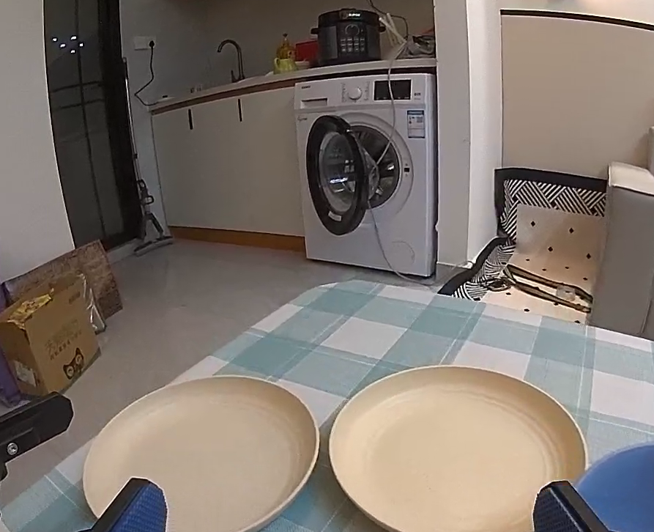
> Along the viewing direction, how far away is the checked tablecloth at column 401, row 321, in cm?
Maybe 53.9 centimeters.
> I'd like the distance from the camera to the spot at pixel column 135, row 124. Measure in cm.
Maybe 244.8 centimeters.
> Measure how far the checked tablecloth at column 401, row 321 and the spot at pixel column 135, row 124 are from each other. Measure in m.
roughly 2.466 meters
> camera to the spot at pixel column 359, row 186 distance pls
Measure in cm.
Around 153.2 centimeters.
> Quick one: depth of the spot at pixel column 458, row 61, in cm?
It's about 147.2 centimeters away.
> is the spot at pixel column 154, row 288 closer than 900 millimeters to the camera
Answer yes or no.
No.
